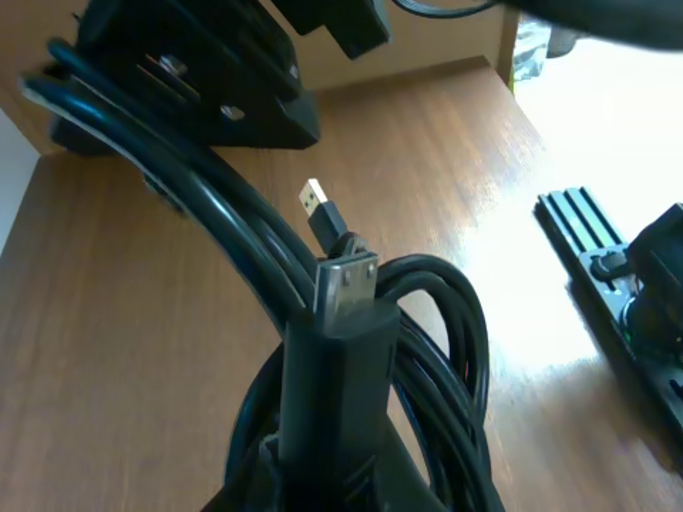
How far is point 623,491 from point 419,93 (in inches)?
23.87

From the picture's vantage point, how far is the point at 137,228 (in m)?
0.667

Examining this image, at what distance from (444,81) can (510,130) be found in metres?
0.160

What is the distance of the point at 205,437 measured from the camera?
1.527 feet

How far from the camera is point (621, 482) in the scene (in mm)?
385

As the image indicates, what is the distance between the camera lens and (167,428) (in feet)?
1.566

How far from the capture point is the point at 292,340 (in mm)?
73

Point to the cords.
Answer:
(456, 327)

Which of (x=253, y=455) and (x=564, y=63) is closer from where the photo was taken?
(x=253, y=455)

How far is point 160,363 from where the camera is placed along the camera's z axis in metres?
0.526

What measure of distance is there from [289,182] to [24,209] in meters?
0.436

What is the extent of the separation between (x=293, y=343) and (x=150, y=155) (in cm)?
4.7

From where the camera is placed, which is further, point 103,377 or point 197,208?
point 103,377

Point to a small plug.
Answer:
(322, 214)

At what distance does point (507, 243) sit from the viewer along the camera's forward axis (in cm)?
54.9

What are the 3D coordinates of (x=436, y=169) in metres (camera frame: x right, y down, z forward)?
(0.132, -0.120, 0.643)

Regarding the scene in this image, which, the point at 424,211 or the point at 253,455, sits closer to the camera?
the point at 253,455

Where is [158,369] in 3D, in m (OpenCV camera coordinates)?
(-0.207, 0.128, 0.521)

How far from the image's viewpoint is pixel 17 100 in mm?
747
